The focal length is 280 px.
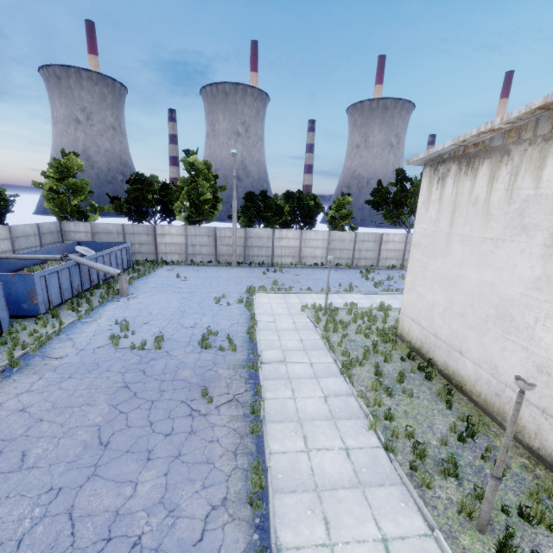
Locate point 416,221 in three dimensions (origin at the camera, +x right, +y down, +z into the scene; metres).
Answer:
(6.15, -2.40, 12.12)

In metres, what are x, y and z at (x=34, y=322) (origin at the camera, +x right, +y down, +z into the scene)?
(-11.71, 2.23, 13.36)

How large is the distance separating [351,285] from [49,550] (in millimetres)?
20020

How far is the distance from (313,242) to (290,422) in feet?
74.6

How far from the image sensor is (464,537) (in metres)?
5.27

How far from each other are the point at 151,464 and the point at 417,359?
10.3 meters

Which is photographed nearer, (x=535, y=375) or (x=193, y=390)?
(x=535, y=375)

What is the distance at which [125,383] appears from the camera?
30.3 ft

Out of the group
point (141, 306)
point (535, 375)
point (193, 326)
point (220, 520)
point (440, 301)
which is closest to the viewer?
point (220, 520)

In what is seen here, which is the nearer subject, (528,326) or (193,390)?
(528,326)

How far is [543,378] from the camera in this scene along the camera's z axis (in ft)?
22.7

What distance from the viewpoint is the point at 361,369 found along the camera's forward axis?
1068 cm

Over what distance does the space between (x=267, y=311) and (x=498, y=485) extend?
478 inches

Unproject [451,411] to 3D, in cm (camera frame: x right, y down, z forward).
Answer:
(545, 421, 861)

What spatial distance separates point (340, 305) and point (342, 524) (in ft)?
42.6

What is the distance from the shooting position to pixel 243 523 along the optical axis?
5.34m

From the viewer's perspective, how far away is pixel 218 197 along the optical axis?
2959cm

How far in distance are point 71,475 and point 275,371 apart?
6.21 metres

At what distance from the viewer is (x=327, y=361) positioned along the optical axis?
1112cm

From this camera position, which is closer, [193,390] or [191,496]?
[191,496]

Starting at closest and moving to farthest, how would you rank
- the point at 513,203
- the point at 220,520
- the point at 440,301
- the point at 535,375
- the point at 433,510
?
1. the point at 220,520
2. the point at 433,510
3. the point at 535,375
4. the point at 513,203
5. the point at 440,301

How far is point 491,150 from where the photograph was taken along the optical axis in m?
8.49

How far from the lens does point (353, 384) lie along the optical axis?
375 inches
